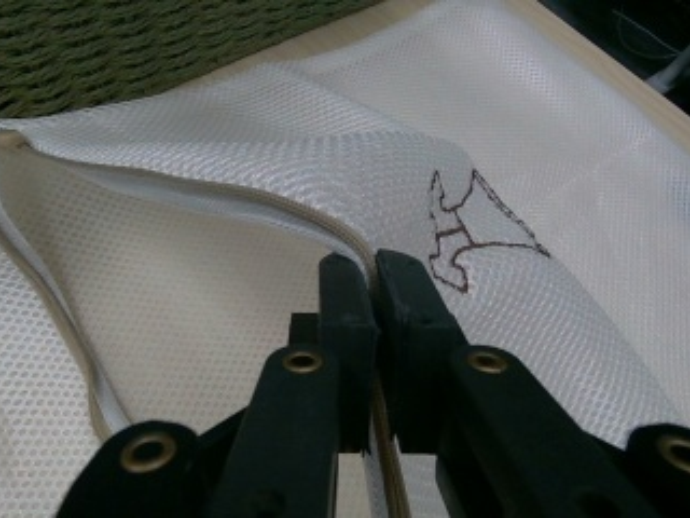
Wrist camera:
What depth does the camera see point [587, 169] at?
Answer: 32.5 centimetres
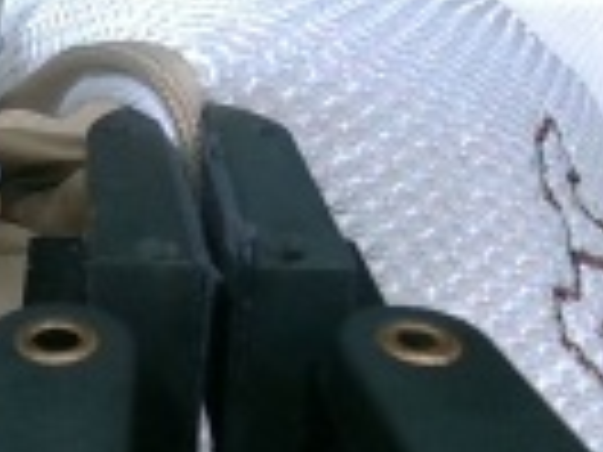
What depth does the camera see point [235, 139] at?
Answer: 10.6 centimetres
